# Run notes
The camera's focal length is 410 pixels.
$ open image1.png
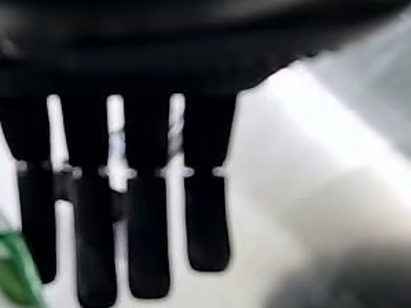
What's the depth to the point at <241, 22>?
Roughly 5.9 cm.
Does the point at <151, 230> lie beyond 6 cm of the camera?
Yes.
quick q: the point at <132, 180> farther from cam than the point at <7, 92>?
Yes.
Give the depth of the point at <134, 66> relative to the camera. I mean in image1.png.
Roughly 6.7 cm.
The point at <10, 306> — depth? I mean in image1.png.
Roughly 10.1 cm.
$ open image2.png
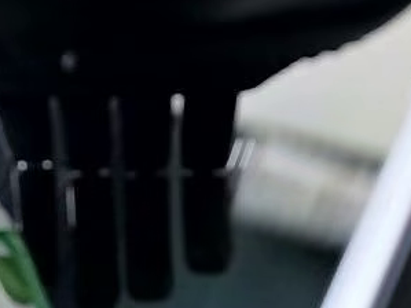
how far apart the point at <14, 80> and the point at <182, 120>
Roughly 4.4 cm.
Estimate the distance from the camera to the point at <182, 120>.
Roughly 10.2 cm.
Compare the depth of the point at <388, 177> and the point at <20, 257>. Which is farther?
The point at <388, 177>.
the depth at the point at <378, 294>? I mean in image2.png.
Roughly 21.8 cm.
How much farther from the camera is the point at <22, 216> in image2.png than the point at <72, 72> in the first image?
4.5 cm.
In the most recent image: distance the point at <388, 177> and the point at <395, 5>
Roughly 19.9 cm.
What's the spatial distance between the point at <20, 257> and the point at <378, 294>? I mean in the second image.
Roughly 18.2 cm.
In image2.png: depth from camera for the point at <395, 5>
Roughly 7.2 cm.
